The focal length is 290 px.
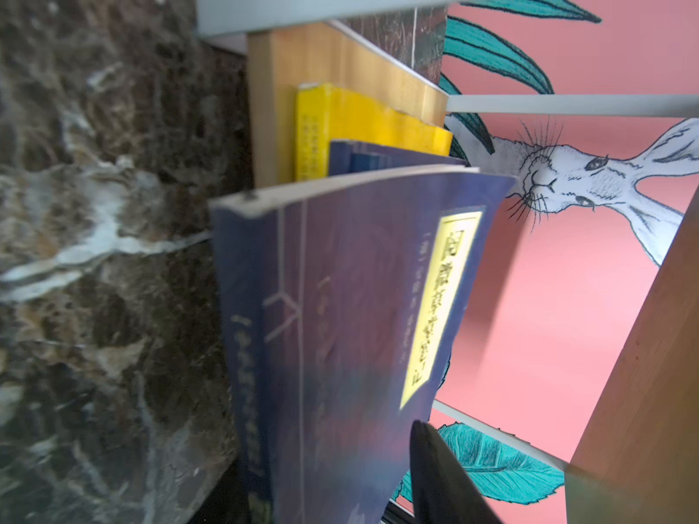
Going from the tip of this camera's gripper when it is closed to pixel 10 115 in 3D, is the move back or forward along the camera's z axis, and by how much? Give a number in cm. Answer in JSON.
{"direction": "back", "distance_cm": 2.1}

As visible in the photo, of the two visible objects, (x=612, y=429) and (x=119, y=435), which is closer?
(x=119, y=435)

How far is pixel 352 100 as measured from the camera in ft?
0.345

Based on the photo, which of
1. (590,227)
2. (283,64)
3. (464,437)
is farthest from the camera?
(464,437)

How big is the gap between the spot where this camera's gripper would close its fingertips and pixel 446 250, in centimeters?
7.8

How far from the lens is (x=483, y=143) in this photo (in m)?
0.339

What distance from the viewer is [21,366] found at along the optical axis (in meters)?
0.081

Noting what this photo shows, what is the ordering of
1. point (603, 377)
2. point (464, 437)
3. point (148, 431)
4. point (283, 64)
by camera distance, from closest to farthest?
point (283, 64)
point (148, 431)
point (603, 377)
point (464, 437)

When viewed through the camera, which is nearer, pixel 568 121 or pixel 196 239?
pixel 196 239

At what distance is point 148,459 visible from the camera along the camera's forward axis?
120 millimetres

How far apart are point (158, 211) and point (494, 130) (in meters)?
0.340

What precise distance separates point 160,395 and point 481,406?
0.466 m

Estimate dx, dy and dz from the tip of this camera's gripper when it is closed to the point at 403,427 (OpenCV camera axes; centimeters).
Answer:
(3.2, 2.9, 6.2)

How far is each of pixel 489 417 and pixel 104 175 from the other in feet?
1.744

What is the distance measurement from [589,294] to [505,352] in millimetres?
122

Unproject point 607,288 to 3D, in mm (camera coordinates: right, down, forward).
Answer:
(283, 28, 328)

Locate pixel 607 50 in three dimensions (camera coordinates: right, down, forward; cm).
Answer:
(22.7, -17.4, 27.0)

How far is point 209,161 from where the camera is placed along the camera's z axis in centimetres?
11.8

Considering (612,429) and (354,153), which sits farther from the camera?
(612,429)

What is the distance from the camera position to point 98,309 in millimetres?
95

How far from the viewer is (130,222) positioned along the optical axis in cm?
9.8

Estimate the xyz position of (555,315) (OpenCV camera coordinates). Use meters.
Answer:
(0.251, 0.061, 0.362)

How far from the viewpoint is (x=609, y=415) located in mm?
215

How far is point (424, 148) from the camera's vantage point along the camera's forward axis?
0.171 meters

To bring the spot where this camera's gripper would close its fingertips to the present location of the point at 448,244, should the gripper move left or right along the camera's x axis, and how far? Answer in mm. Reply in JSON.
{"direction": "right", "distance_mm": 44}

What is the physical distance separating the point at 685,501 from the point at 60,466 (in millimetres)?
246

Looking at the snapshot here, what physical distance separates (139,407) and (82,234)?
67 millimetres
